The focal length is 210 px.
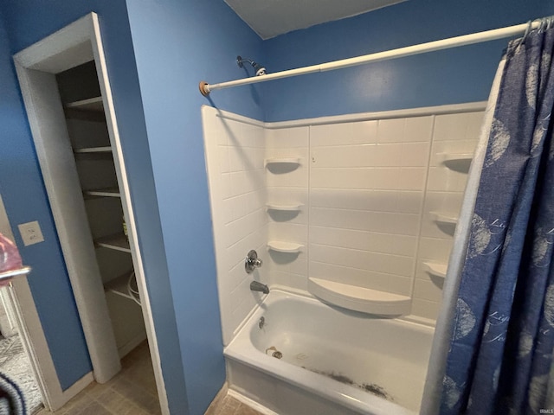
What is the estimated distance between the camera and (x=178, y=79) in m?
0.90

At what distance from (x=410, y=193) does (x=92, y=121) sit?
7.09 feet

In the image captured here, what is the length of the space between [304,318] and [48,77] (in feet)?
7.25

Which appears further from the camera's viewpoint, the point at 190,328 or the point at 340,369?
the point at 340,369

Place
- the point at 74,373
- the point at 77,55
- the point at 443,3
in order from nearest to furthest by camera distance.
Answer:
the point at 77,55, the point at 443,3, the point at 74,373

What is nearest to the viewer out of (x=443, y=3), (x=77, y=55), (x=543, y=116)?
(x=543, y=116)

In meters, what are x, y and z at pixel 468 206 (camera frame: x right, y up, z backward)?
(0.61, 0.00, -0.67)

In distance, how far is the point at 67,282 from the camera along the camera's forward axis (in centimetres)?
126

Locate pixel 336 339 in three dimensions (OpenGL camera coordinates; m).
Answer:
(0.46, -1.02, -1.64)

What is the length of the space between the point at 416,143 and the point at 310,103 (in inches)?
28.4

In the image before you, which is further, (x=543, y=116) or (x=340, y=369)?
(x=340, y=369)

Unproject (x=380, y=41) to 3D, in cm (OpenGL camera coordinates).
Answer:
(61, 98, -124)

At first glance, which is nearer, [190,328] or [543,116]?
[543,116]

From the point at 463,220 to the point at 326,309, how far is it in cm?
126

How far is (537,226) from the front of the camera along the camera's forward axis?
23.3 inches

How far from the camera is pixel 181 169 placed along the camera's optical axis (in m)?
0.94

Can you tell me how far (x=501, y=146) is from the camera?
1.99ft

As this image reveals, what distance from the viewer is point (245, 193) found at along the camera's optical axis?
1.41 m

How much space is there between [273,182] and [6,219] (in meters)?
1.46

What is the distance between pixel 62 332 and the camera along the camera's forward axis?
4.10ft

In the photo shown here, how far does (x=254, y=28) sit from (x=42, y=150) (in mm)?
1401

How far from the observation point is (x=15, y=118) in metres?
1.02

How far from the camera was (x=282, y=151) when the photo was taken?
5.31 ft
